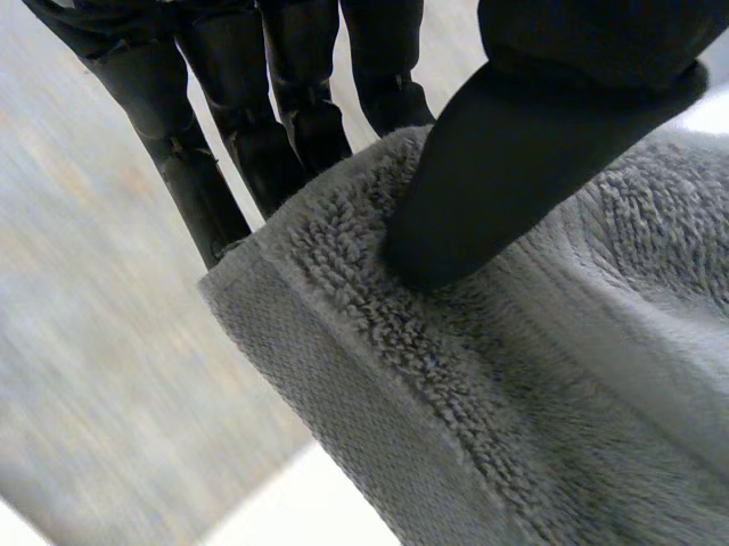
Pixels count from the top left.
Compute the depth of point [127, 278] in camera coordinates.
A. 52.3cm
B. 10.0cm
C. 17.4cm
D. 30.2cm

A

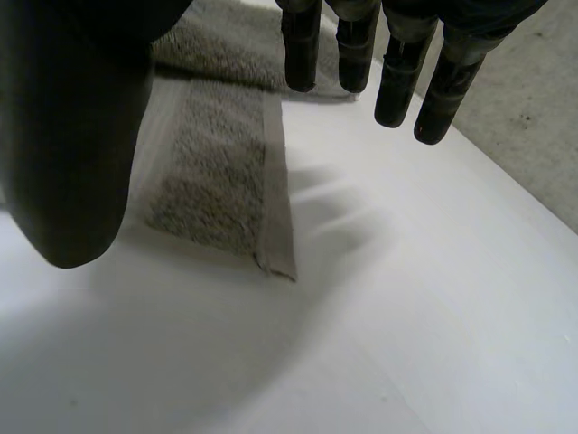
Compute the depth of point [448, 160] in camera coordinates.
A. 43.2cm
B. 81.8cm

A

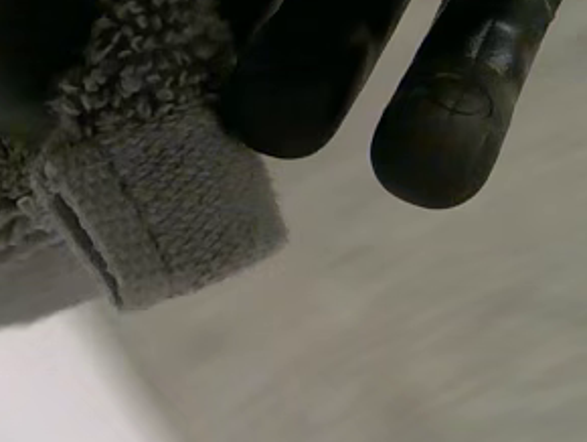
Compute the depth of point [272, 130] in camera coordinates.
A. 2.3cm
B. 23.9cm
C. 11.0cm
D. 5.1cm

C

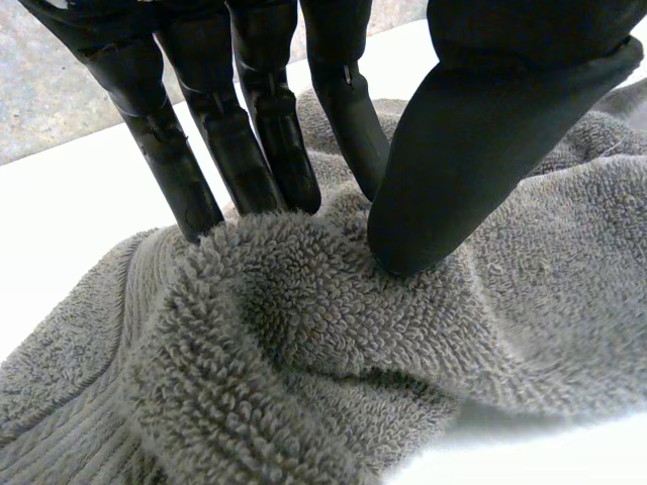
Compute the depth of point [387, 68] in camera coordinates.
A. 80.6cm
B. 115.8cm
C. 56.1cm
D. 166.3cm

C

